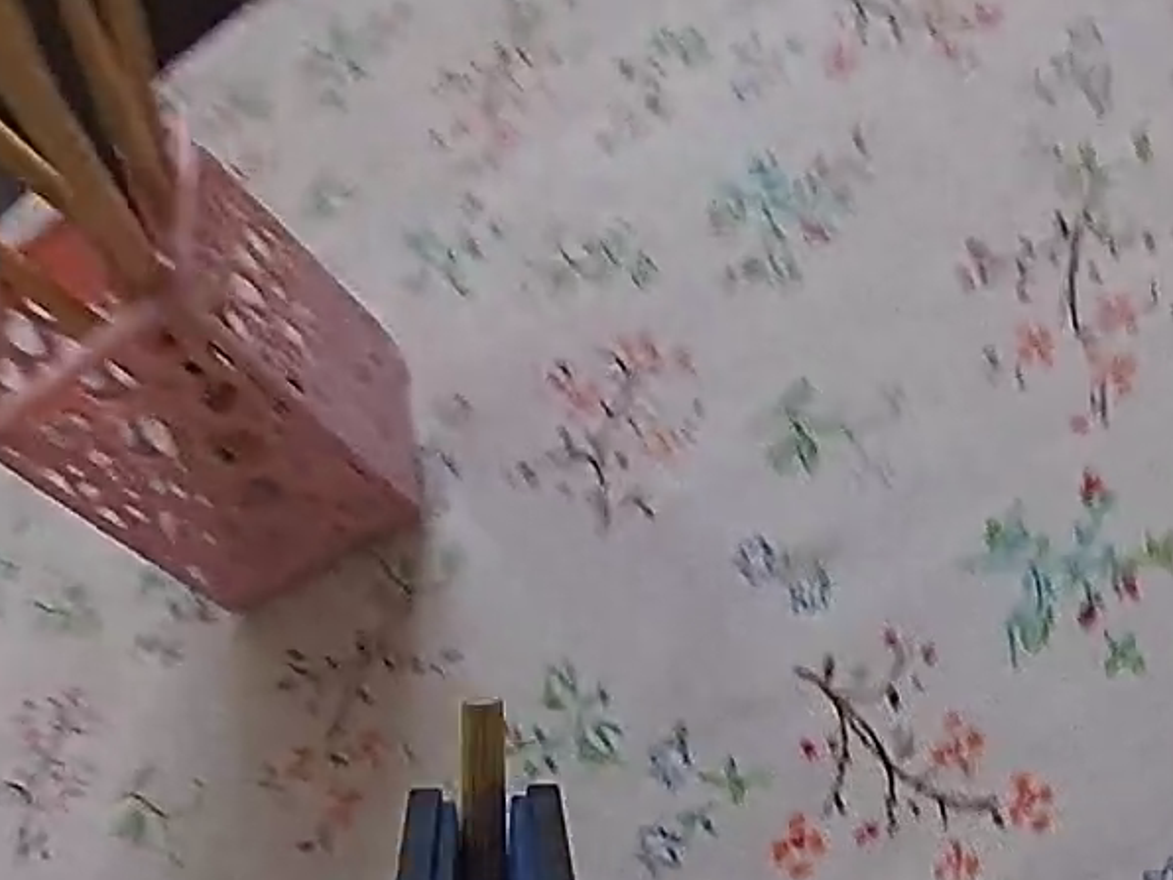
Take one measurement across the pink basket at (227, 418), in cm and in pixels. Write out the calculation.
Actual size ≈ 9.2 cm
Edges: (84, 516), (327, 272)
Size in pixels = √((327 − 84)² + (516 − 272)²) = 344 px
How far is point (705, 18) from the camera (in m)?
0.36
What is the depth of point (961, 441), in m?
0.24
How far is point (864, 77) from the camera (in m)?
0.31
